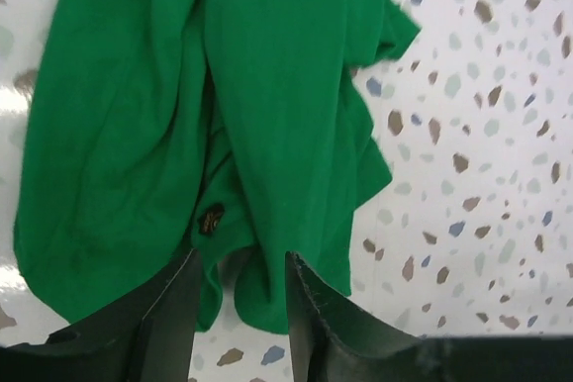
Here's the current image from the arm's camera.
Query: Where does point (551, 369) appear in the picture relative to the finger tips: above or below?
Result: In the picture, point (551, 369) is below the finger tips.
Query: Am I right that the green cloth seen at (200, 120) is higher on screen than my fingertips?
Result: Yes.
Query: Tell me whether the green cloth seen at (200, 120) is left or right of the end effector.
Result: That's left.
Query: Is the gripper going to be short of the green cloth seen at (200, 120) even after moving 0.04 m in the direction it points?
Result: yes
